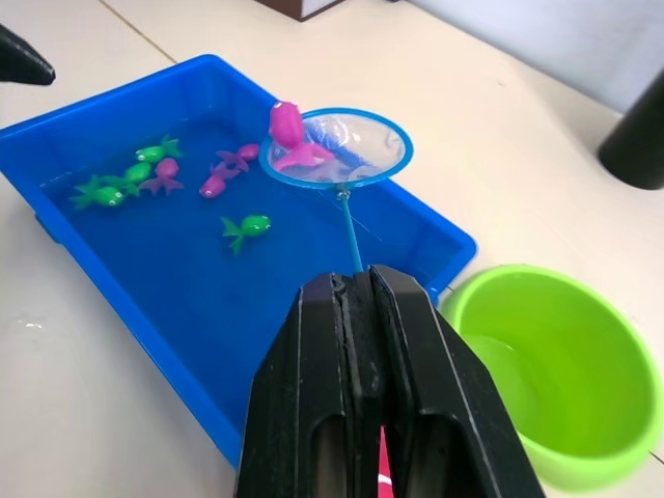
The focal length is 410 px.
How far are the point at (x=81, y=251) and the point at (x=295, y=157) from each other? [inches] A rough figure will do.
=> 5 inches.
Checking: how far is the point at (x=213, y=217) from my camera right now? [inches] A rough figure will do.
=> 13 inches.
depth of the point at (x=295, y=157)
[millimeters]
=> 216 millimeters.
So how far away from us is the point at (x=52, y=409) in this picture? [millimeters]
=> 243 millimeters.
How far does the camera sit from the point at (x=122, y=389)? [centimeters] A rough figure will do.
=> 25 centimeters.
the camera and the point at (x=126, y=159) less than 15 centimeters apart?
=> No.
